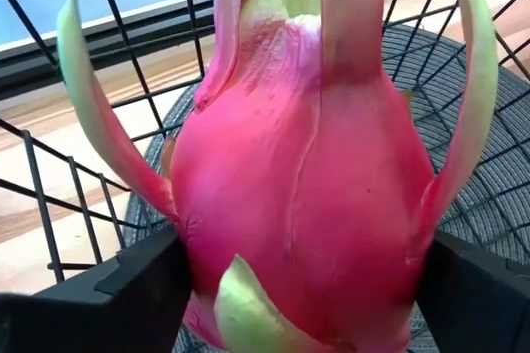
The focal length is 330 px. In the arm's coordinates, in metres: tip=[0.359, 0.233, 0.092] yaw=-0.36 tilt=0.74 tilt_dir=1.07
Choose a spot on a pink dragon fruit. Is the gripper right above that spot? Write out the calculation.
Pink dragon fruit: pixel (298, 183)
Spot straight below the gripper: (306, 232)
Offset right in the image ≈ -0.011 m
Offset up in the image ≈ 0.002 m
Image right, in the arm's axes = (cos(yaw), sin(yaw)) = (cos(-0.36), sin(-0.36)) = (0.936, -0.352)
Image up, in the arm's axes = (-sin(yaw), cos(yaw)) = (0.352, 0.936)
Move = offset right × image right + offset up × image up = -0.011 × (0.936, -0.352) + 0.002 × (0.352, 0.936) = (-0.010, 0.006) m
Target = tip + move = (0.359, 0.233) + (-0.010, 0.006) = (0.349, 0.239) m
Distance to move = √((-0.010)² + 0.006²) = 0.012 m
Lined up (within 0.02 m)? 0.012 < 0.02, so yes
